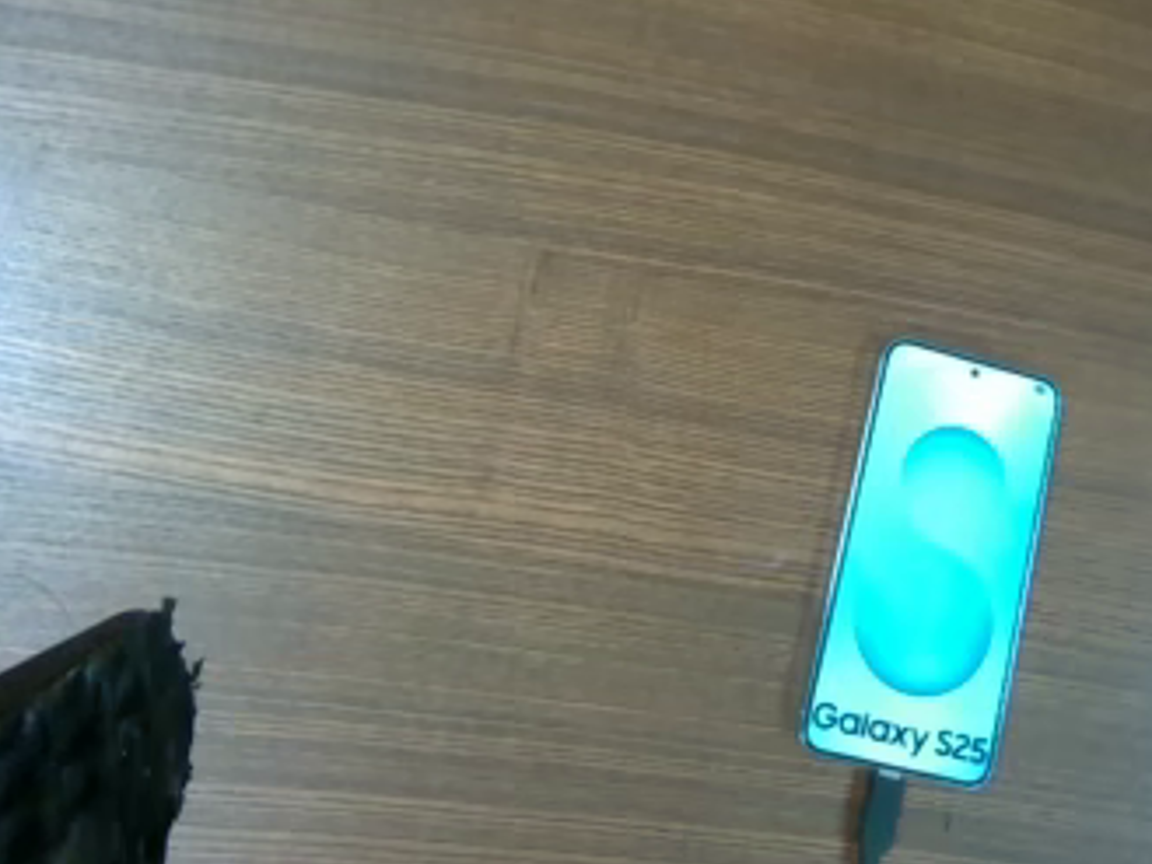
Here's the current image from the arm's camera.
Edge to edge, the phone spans 69 millimetres.
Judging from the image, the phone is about 145 millimetres long.
